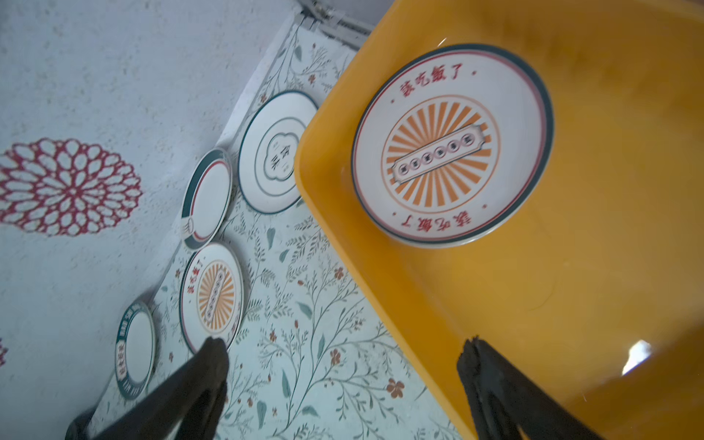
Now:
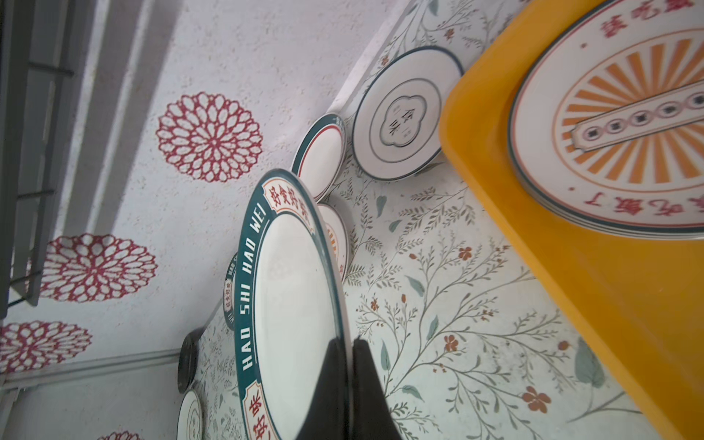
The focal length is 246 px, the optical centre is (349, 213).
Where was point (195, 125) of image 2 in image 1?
[40, 176]
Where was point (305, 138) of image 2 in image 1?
[194, 174]
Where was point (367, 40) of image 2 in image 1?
[247, 77]
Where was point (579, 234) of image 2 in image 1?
[406, 247]
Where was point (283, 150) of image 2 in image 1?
[170, 189]
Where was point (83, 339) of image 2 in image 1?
out of view
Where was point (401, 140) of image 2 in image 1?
[282, 175]
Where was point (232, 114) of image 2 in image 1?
[94, 158]
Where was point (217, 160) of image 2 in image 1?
[81, 210]
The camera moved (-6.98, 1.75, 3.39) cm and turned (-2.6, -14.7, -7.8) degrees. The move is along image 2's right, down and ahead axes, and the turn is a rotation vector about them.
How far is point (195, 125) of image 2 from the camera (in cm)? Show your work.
Same point in image 1: (40, 176)
Lens distortion: small
With the camera's turn undone = (40, 176) rotated by (2.6, 14.7, 7.8) degrees = (169, 145)
Parallax in x = 169 - 195 = -26 px
Pixels from centre = 169 - 349 = -180 px
Depth = (focal length · move right - pixels from centre · move ahead) / parallax = (246 · (-6.98) - (-180) · 3.39) / (-26) = (-1717.08 - (-610.2)) / (-26) = -1106.88 / (-26) = 42.6 cm
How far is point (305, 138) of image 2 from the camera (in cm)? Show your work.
Same point in image 1: (194, 174)
Lens distortion: small
With the camera's turn undone = (194, 174) rotated by (2.6, 14.7, 7.8) degrees = (277, 153)
Parallax in x = 277 - 305 = -28 px
Pixels from centre = 277 - 349 = -72 px
Depth = (focal length · move right - pixels from centre · move ahead) / parallax = (246 · (-6.98) - (-72) · 3.39) / (-28) = (-1717.08 - (-244.08)) / (-28) = -1473 / (-28) = 52.6 cm
